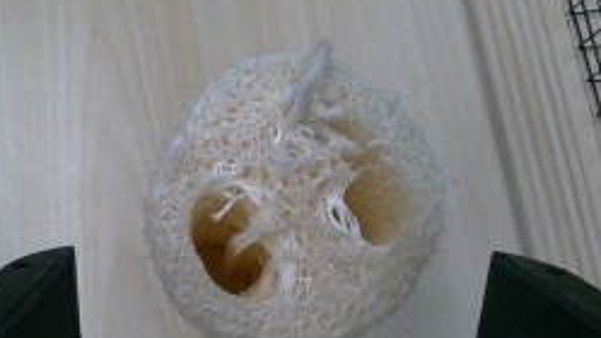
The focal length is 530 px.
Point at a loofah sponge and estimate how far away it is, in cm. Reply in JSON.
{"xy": [295, 199], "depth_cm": 10.7}
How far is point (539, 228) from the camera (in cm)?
18.4
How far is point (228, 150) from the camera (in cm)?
10.5
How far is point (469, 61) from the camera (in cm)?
19.4
